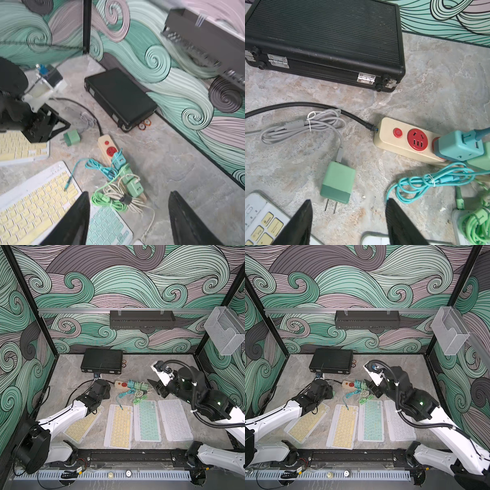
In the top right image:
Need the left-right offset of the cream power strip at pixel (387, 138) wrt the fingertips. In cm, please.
6.3 right
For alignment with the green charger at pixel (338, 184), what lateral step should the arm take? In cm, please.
1.5 left
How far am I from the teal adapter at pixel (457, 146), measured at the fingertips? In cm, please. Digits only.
17.6
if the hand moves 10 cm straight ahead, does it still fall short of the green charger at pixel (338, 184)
No
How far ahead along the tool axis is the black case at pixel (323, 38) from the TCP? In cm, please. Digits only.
22.8
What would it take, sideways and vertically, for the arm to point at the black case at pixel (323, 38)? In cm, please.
4.6 left; 10.8 up
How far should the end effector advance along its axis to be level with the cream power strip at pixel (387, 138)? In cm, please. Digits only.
13.4
